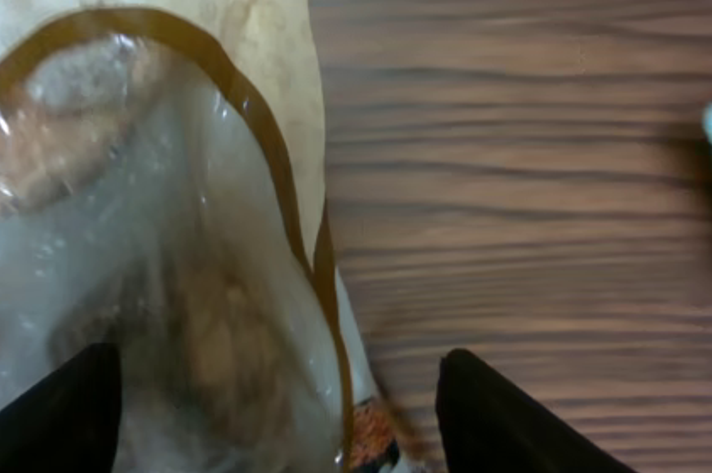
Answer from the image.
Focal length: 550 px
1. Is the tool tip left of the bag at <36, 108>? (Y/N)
N
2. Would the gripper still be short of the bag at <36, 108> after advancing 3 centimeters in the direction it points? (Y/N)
Y
